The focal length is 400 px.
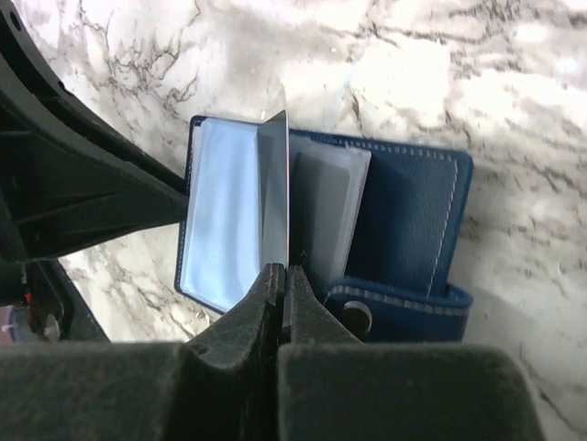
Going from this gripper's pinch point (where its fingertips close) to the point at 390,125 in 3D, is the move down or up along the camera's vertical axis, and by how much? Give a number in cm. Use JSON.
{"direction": "up", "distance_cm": 5.6}

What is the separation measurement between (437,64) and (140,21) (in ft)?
0.681

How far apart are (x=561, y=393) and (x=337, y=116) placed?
0.127 m

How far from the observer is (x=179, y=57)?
0.236 meters

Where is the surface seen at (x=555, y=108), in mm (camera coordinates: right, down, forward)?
(79, -34, 118)

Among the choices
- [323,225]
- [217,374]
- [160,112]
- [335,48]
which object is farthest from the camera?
[160,112]

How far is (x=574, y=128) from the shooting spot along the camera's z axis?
0.115 m

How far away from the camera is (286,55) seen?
0.603 feet

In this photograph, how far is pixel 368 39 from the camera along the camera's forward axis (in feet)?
0.514

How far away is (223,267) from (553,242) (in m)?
0.141

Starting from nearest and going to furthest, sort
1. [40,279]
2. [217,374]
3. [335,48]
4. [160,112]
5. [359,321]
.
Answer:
[217,374] → [359,321] → [335,48] → [160,112] → [40,279]

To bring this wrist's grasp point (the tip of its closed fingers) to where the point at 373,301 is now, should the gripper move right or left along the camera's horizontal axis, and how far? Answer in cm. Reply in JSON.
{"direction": "right", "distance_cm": 2.5}

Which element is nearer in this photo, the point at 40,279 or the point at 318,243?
the point at 318,243

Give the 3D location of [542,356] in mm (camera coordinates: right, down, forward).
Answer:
(79, 43, 123)

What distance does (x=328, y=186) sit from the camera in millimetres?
134

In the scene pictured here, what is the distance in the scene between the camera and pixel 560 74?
11.7 centimetres

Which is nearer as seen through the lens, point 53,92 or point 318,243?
point 318,243

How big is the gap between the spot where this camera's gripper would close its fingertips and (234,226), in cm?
5.2

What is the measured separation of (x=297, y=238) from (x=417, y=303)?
50 mm

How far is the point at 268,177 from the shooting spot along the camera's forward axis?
0.528ft

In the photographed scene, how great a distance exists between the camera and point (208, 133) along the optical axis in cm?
19.7

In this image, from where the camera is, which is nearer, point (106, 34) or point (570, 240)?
point (570, 240)

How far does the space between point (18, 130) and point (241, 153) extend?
89 millimetres

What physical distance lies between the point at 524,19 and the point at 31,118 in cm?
17.8

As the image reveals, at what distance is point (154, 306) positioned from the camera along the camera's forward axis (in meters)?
0.270

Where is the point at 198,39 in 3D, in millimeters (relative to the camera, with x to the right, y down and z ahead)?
(-53, -101, 224)

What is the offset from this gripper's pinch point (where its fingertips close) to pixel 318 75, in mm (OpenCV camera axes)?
(13, -83, 24)
